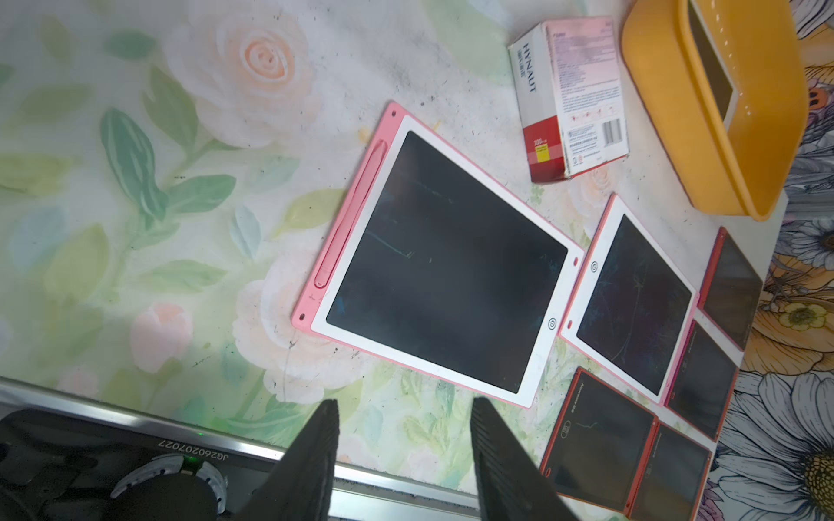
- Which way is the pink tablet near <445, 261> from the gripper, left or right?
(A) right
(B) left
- (A)
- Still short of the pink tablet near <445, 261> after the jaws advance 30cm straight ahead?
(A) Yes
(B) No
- (B)
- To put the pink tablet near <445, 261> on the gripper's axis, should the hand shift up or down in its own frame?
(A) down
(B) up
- (A)
